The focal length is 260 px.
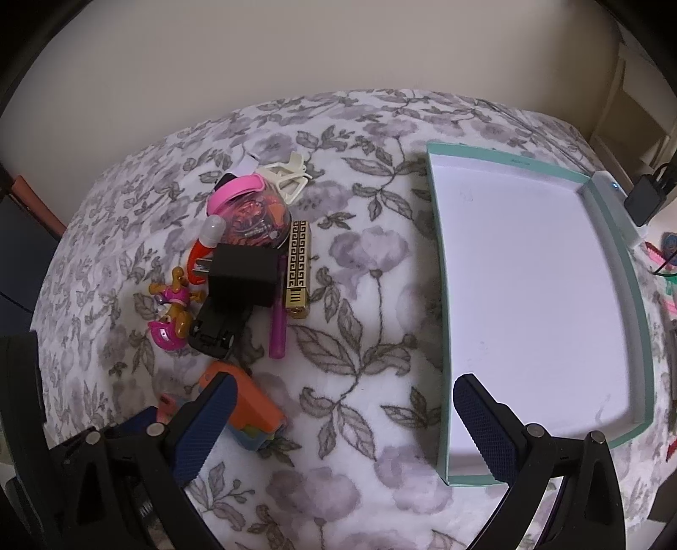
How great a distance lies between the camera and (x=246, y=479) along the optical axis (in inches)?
5.88

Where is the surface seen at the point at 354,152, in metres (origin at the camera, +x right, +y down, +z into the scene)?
(0.013, -0.168, 0.266)

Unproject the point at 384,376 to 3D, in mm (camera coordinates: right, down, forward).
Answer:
(28, 53, 171)

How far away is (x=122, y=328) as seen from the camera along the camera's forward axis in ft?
0.71

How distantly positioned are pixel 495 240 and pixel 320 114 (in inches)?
11.92

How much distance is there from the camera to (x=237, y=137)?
12.93 inches

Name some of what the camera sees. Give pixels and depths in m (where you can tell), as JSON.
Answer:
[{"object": "white clip", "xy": [288, 178], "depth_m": 0.222}, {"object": "lighter", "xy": [278, 325], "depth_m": 0.180}, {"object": "teal tray", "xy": [522, 282], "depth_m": 0.178}, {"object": "orange toy", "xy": [252, 413], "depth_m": 0.151}, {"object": "gold bar", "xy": [298, 270], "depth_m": 0.190}, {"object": "round clear ball", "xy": [254, 220]}]

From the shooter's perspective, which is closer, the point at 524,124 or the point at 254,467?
the point at 254,467

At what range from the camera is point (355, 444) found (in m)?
0.15

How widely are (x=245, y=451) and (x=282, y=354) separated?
8.2cm

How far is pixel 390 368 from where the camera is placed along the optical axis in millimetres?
172

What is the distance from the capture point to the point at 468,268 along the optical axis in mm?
190

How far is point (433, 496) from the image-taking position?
0.429ft

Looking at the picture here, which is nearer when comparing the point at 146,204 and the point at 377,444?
the point at 377,444

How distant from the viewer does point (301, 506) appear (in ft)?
0.45

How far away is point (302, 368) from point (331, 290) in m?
0.06

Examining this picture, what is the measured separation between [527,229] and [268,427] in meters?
0.27

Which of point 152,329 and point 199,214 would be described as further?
point 199,214
